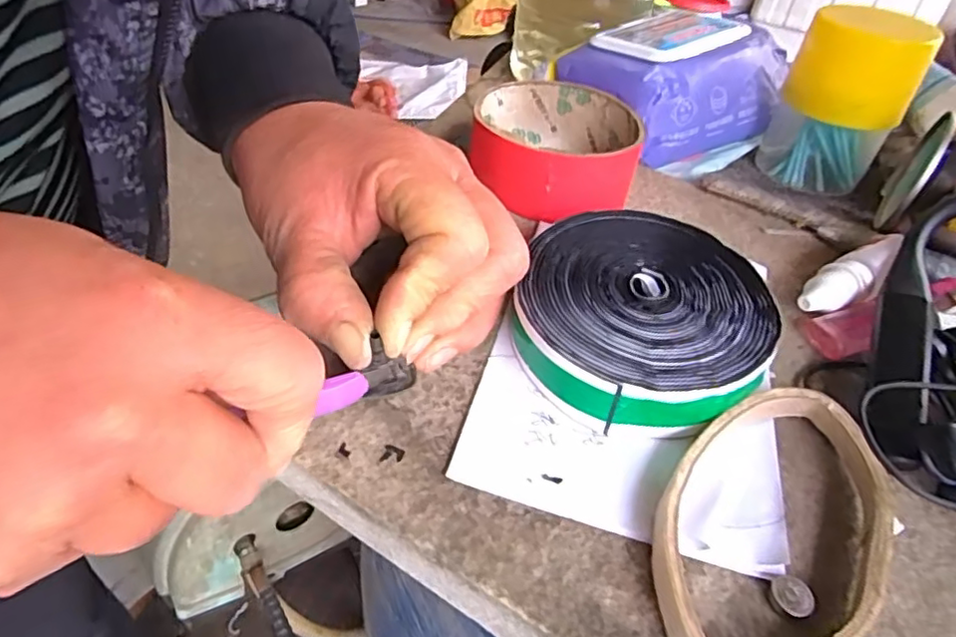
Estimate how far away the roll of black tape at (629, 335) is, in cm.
24.0
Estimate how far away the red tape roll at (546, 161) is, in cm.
31.6
